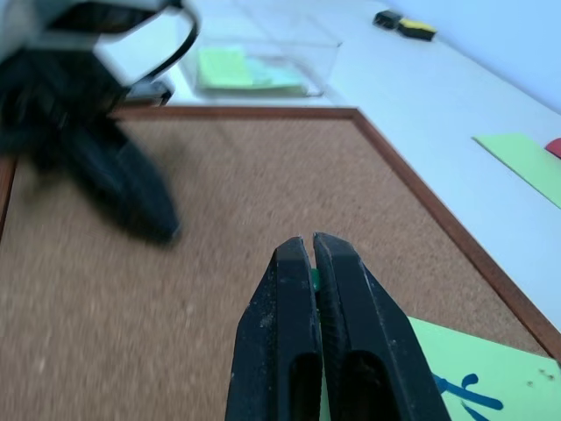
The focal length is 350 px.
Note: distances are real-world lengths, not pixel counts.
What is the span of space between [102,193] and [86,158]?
0.018 metres

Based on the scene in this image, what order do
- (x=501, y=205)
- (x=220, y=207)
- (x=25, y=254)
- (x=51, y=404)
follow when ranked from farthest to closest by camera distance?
1. (x=501, y=205)
2. (x=220, y=207)
3. (x=25, y=254)
4. (x=51, y=404)

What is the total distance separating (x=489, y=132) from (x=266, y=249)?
1.190 ft

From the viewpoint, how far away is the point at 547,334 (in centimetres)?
19.5

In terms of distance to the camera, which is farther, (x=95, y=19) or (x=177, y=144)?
(x=177, y=144)

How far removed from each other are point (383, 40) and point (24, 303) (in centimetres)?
62.9

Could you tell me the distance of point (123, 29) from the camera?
17.3cm

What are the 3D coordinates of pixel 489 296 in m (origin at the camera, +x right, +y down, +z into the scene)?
(0.129, 0.051, 0.207)

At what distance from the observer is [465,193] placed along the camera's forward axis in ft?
0.999

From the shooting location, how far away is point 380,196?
252mm

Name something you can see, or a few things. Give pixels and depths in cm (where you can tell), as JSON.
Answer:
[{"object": "green note", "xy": [456, 382], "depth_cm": 15.1}, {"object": "green pushpin", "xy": [314, 278]}]

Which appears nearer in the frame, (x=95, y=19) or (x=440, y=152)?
(x=95, y=19)

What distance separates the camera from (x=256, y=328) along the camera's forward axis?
0.066 meters

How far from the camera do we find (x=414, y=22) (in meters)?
0.642

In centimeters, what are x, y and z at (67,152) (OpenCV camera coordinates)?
(-10.0, -2.9, 16.4)

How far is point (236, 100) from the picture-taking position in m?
0.308

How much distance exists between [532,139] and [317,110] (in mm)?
309

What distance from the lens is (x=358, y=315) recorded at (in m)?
0.066
